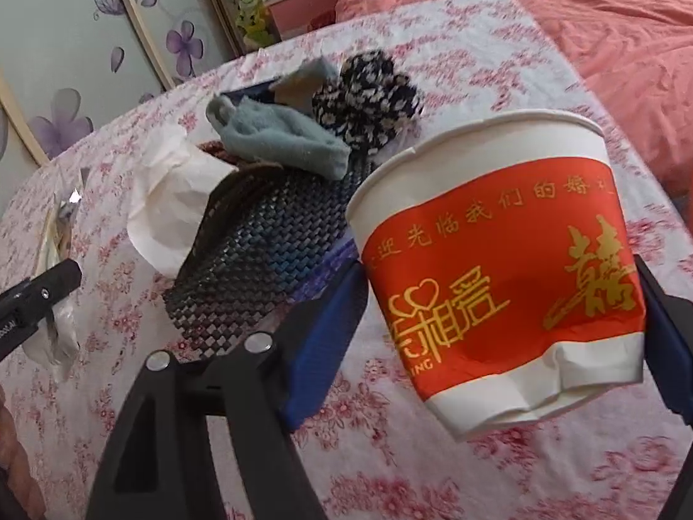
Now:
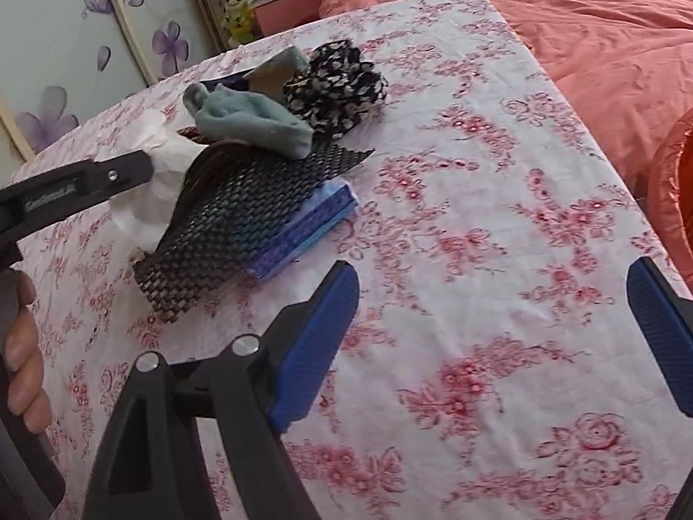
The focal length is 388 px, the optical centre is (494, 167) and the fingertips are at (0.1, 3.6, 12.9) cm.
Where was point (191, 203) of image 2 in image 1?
[223, 229]
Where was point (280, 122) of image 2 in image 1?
[314, 140]
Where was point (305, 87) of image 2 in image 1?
[337, 101]
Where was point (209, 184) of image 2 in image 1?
[239, 207]
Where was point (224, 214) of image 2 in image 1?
[259, 242]
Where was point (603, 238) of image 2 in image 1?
[652, 262]
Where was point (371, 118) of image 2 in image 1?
[406, 131]
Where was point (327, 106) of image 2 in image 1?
[361, 121]
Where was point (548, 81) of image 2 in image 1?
[588, 93]
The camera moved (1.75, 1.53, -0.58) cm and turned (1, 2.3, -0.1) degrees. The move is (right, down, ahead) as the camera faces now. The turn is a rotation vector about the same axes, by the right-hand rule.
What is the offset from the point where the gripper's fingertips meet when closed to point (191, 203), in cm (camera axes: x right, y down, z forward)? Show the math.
In image 1: (223, 229)
Lens distortion: too large to triangulate
Depth by eye ≈ 16.8 cm
Right of the camera ≈ -17.0 cm
Down from the camera ≈ 2.0 cm
From the fingertips = (right, down, depth) - fingertips = (-17.0, 2.0, 16.8) - (0.1, 3.6, 12.9) = (-17.1, -1.6, 3.9) cm
Would the fingertips close on that exact spot? no
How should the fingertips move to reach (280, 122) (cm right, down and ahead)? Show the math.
In image 1: (314, 140)
Lens distortion: too large to triangulate
Depth by eye ≈ 20.6 cm
Right of the camera ≈ -12.8 cm
Down from the camera ≈ -2.7 cm
From the fingertips = (right, down, depth) - fingertips = (-12.8, -2.7, 20.6) - (0.1, 3.6, 12.9) = (-12.9, -6.3, 7.7) cm
Would the fingertips close on that exact spot? no
